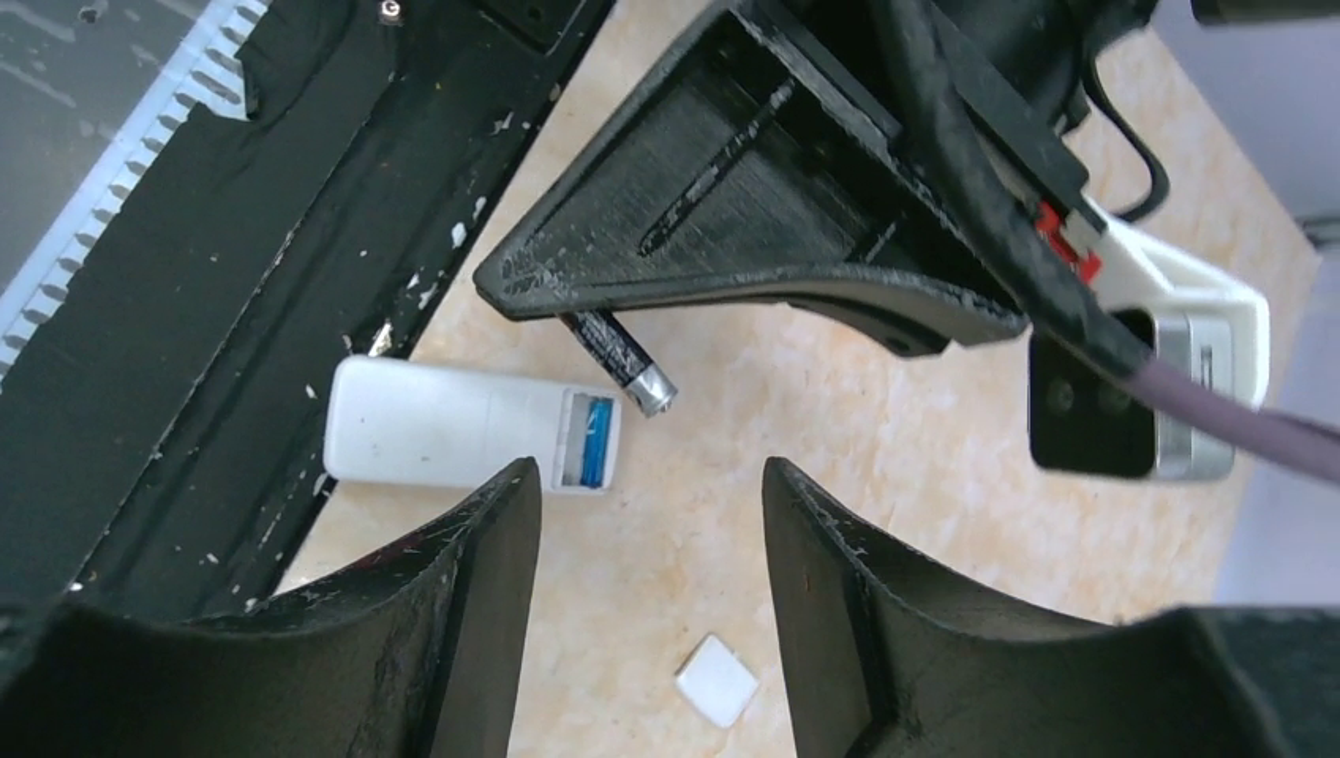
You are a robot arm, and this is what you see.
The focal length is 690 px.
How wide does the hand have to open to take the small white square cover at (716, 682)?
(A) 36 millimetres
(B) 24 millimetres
A
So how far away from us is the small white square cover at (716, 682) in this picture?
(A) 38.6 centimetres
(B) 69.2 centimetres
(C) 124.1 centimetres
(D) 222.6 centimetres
A
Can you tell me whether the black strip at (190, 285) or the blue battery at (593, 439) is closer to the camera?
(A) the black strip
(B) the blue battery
A
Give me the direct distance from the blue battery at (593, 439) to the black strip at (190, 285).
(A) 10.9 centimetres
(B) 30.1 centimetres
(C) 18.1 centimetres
C
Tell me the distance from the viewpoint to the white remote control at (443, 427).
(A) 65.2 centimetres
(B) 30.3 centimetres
B
